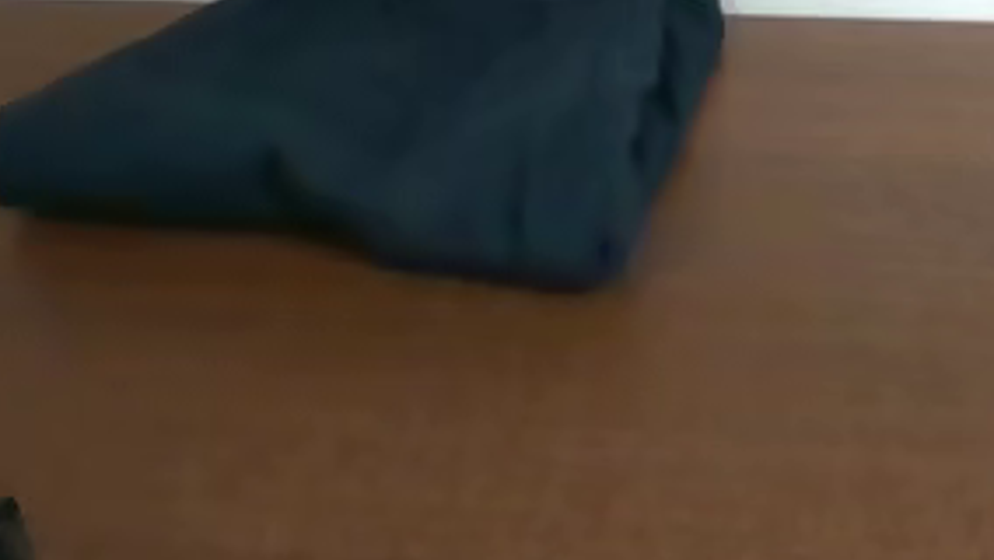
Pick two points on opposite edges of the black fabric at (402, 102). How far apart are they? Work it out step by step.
Real size ≈ 27.7 cm
Opposite edges: (37, 94), (695, 109)
Size in pixels = √((695 − 37)² + (109 − 94)²) = 658 px
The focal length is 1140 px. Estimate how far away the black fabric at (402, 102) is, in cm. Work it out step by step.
Distance from the camera = focal length × real size ÷ size in pixels = 1140 × 27.7 ÷ 658 = 48.0 cm
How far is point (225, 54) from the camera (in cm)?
51.2
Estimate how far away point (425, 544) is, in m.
0.31
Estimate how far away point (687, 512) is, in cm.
32.2
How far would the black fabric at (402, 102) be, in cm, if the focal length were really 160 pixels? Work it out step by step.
Distance from the camera = focal length × real size ÷ size in pixels = 160 × 27.7 ÷ 658 = 6.7 cm
